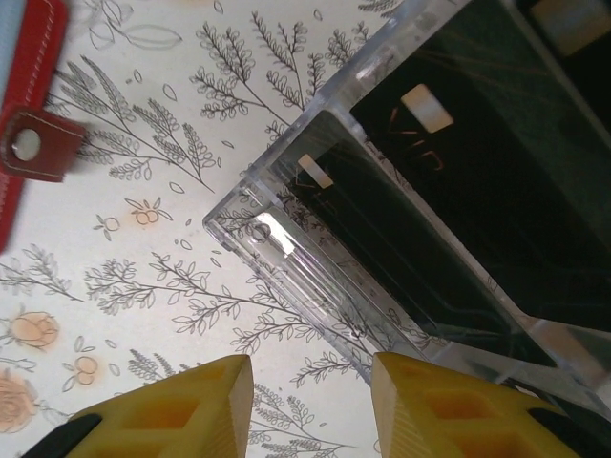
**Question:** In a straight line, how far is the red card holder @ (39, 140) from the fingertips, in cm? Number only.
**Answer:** 11.1

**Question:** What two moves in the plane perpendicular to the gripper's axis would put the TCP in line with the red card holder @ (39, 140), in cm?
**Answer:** left by 8.7; up by 4.7

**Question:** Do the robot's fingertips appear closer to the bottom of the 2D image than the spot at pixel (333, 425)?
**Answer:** no

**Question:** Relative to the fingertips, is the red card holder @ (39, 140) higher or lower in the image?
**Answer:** higher

